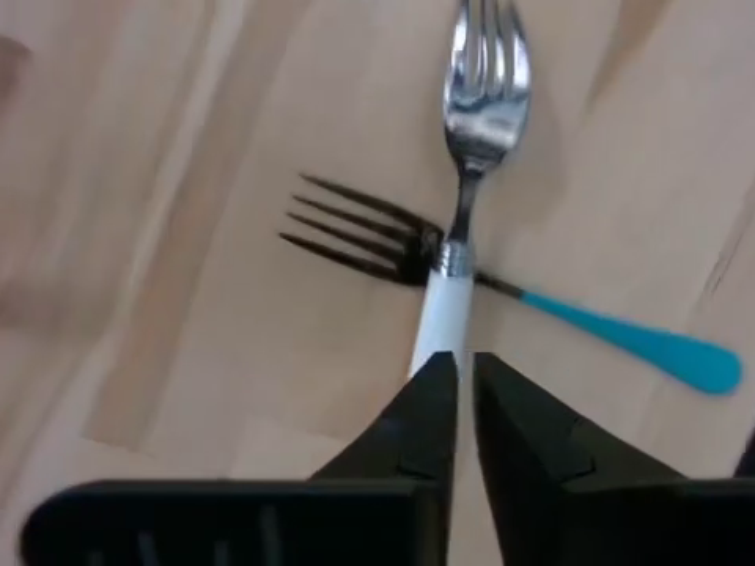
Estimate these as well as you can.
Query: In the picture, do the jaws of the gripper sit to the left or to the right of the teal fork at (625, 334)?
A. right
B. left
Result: B
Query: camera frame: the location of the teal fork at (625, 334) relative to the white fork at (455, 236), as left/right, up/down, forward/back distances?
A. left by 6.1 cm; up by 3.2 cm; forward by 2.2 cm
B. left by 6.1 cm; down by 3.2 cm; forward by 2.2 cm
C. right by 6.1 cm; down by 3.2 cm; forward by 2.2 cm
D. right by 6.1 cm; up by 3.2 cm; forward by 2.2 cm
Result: C
